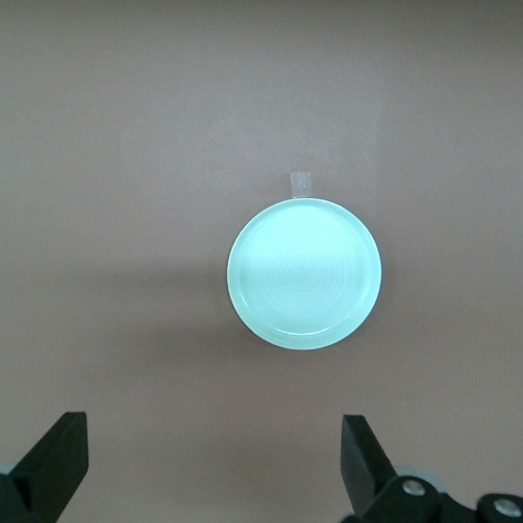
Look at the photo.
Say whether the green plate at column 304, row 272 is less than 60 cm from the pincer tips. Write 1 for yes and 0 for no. 1
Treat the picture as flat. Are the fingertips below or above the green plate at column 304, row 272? below
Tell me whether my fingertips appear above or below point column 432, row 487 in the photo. above
